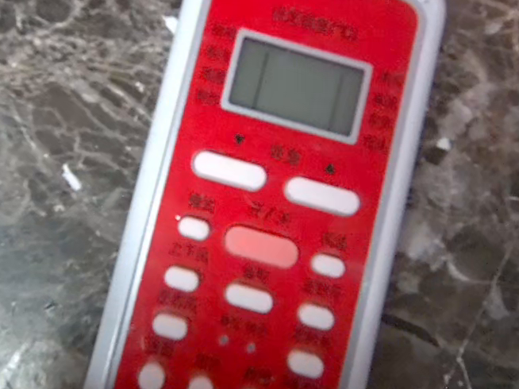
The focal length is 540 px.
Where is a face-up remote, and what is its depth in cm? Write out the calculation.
Location: (261, 197)
Endpoints: (118, 255), (380, 315)
Span in pixels = √((380 - 118)² + (315 - 255)²) = 269 px
Actual span ≈ 5.3 cm
Depth = focal length · actual span / span in pixels = 540 · 5.3 / 269 = 10.6 cm
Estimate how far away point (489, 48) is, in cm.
12.6
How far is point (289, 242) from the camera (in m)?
0.105
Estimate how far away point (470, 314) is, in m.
0.122
